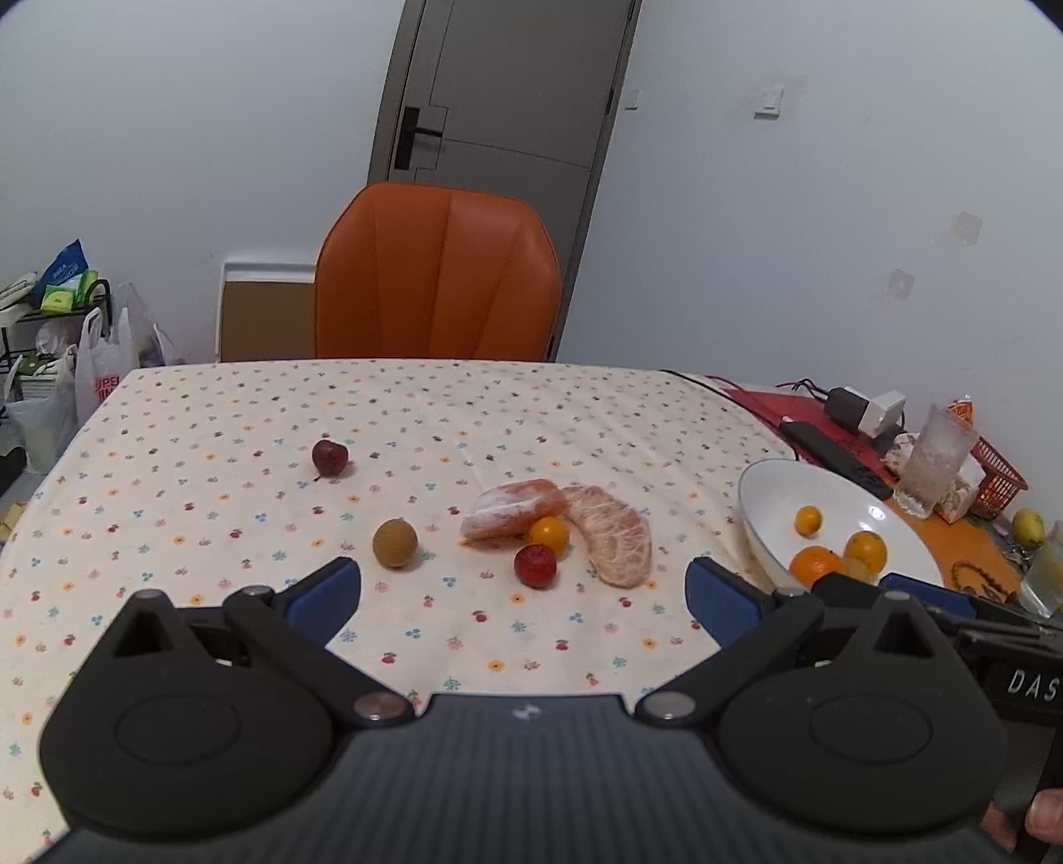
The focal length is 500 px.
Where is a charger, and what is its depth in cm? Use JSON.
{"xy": [864, 407], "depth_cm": 59.8}
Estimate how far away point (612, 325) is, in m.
1.76
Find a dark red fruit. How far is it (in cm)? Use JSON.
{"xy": [329, 457], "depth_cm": 31.6}
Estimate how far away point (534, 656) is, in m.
0.24
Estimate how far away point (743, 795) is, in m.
0.04
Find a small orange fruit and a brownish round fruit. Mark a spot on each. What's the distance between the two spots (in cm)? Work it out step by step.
Small orange fruit: pixel (549, 534), depth ≈ 29.3 cm
Brownish round fruit: pixel (394, 543), depth ≈ 26.1 cm
Offset across the image ≈ 8.6 cm
Depth offset = 29.3 - 26.1 = 3.2 cm
Distance = √(offset across the image² + depth offset²) = √(8.6² + 3.2²) = 9.2 cm
